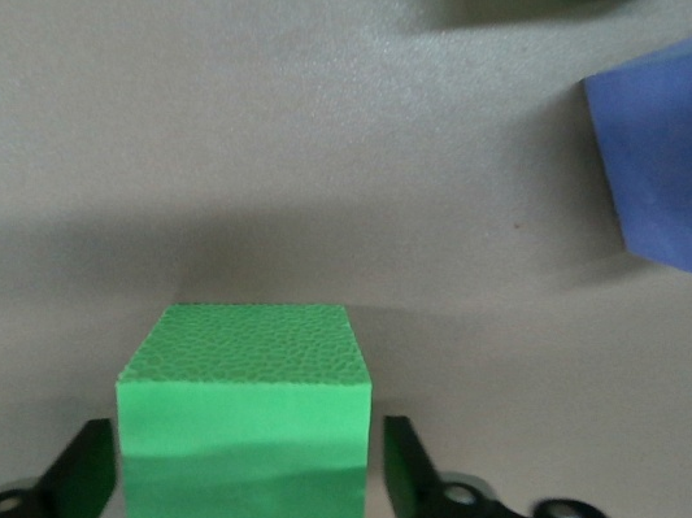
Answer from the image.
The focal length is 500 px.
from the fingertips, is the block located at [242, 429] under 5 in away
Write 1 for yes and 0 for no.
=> 1
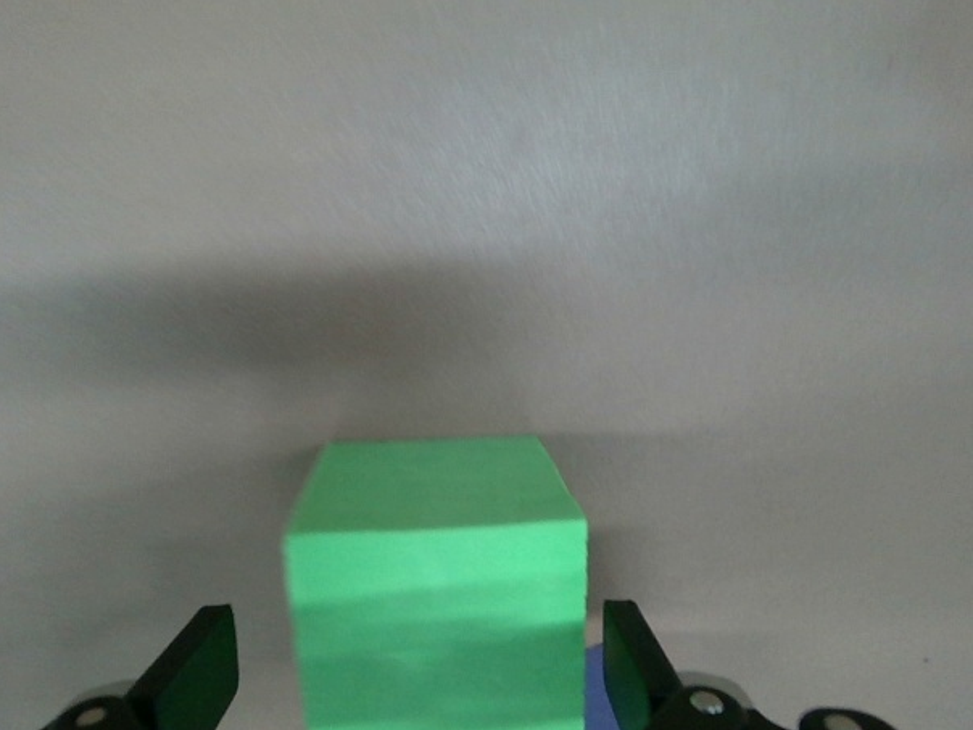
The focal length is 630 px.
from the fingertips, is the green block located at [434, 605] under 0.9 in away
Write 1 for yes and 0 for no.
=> 0
